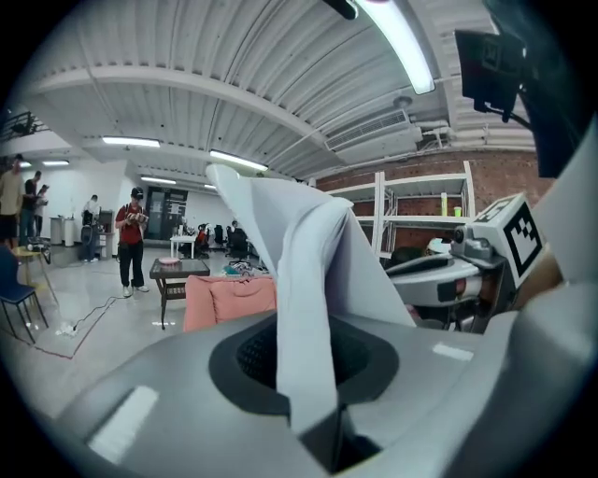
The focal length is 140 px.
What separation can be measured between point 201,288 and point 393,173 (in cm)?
273.8

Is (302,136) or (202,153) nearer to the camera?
(302,136)

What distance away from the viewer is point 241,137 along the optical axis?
2.280m

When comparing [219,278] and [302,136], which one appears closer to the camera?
[219,278]

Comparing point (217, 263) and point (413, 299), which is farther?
point (217, 263)

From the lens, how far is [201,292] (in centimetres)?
57.3

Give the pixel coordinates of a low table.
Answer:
(182, 272)

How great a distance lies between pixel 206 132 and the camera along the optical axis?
2010 millimetres

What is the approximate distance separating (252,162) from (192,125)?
4.496ft

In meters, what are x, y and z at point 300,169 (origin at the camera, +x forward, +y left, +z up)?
(3.587, -0.066, 1.894)

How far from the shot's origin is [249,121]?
1.856 metres

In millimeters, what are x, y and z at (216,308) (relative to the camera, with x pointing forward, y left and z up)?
(610, 410, -350)

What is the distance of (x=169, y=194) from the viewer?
12.769 ft

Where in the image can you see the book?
(307, 272)

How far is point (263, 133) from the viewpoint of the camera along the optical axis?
216.2cm

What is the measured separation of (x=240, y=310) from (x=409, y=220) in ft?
5.453

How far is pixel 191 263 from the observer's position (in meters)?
1.450

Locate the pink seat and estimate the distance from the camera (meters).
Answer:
[230,302], 0.649 meters

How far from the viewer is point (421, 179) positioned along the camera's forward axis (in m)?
1.116

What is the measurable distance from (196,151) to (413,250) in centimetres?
424.0
